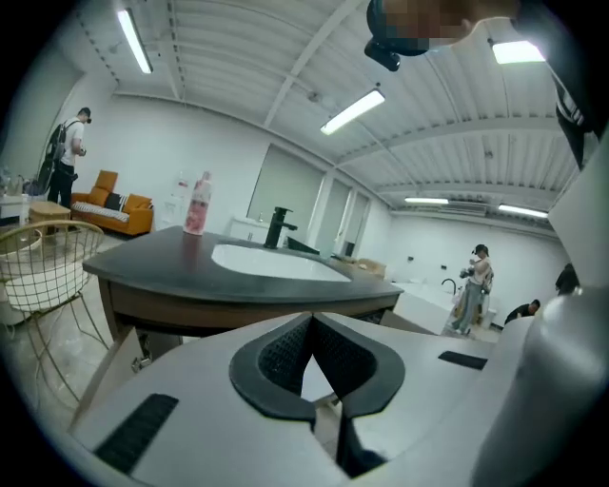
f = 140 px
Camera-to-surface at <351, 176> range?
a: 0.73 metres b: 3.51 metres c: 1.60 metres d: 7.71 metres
b
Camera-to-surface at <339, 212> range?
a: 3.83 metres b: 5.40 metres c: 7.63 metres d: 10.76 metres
a
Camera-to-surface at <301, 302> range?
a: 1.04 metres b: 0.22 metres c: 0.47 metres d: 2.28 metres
b
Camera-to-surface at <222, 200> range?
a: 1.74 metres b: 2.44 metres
b
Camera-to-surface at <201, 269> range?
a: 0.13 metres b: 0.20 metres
b
